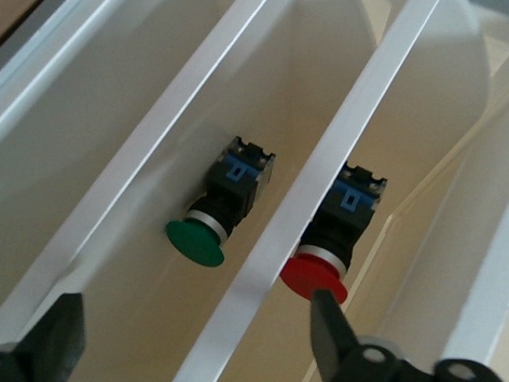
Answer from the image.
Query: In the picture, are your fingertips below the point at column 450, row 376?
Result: nope
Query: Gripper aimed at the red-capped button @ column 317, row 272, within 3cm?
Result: nope
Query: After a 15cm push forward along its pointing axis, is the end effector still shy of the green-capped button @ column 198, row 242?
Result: nope
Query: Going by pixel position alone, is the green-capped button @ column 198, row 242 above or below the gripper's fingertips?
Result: above
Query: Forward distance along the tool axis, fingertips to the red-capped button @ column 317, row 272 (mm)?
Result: 54mm
